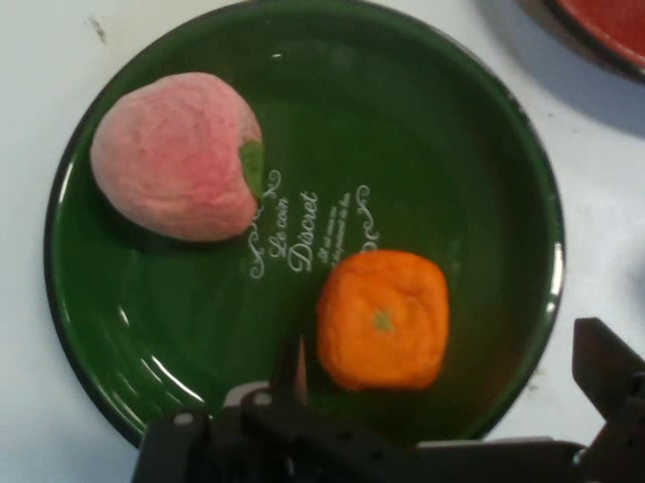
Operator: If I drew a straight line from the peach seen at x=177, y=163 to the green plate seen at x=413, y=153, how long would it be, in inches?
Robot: 4.6 inches
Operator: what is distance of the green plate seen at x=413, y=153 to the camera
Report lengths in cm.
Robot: 29.5 centimeters
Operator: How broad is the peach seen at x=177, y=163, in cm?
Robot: 7.3 centimeters
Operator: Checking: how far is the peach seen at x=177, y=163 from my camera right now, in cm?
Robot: 24.0 centimeters
